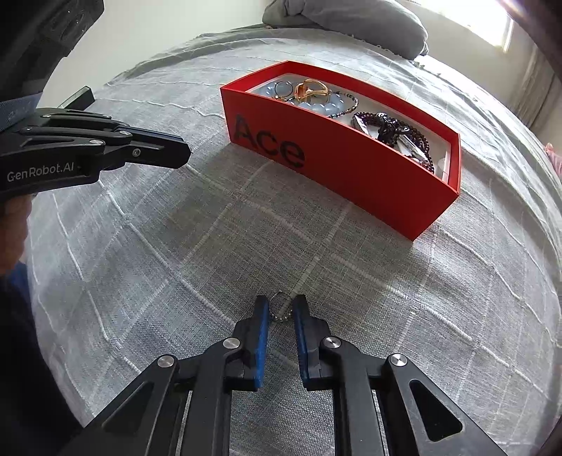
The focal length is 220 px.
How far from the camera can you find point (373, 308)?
11.8 cm

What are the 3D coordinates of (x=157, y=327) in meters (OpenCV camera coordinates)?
(-0.076, 0.049, 0.110)

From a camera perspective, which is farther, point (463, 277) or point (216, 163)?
point (216, 163)

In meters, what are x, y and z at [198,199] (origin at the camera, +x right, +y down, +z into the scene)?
(-0.063, -0.035, 0.151)

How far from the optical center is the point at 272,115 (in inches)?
5.00

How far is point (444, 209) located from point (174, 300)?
170 millimetres

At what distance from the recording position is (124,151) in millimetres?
79

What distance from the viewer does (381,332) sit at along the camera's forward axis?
0.364ft

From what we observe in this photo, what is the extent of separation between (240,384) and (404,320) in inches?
3.95

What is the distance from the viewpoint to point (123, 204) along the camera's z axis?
6.00 inches

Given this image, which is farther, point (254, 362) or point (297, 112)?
point (297, 112)

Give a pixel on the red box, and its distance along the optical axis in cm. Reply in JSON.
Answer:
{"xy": [337, 164], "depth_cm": 13.0}

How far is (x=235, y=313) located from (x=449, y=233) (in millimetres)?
169

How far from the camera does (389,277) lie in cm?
12.5

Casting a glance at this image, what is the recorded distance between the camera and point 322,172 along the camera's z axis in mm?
143

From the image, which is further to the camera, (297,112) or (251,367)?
(297,112)

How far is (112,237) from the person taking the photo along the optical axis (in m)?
0.139

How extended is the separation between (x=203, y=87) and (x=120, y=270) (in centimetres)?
27.9
